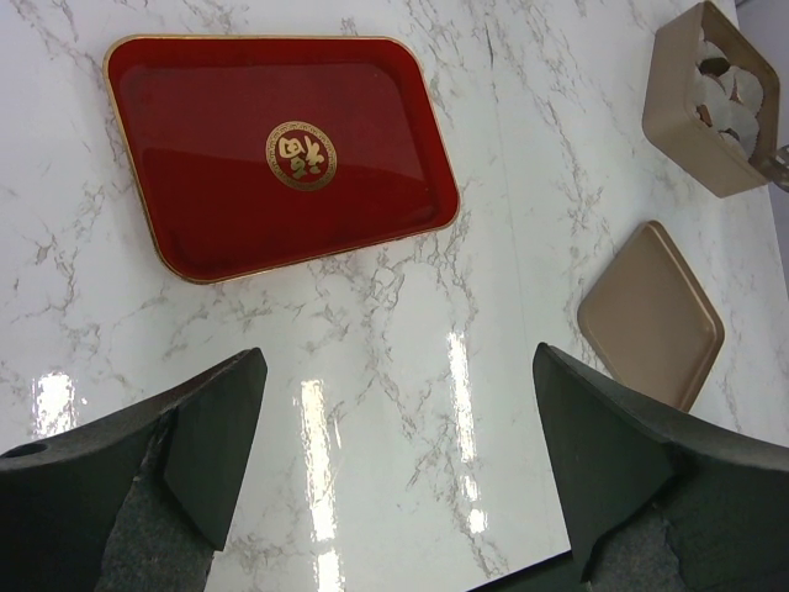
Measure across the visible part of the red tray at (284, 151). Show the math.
True size ≈ 23.8 cm
Edges: (133, 169), (428, 98)
Size in the image = √((428 - 133)² + (169 - 98)²) = 303 px
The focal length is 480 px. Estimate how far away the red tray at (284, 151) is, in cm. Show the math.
Depth = focal length · true size / size in the image = 480 · 23.8 / 303 = 37.7 cm
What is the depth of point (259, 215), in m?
0.346
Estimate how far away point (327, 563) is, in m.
0.338
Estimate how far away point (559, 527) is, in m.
0.439
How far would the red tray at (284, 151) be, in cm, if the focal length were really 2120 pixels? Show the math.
Depth = focal length · true size / size in the image = 2120 · 23.8 / 303 = 166.5 cm
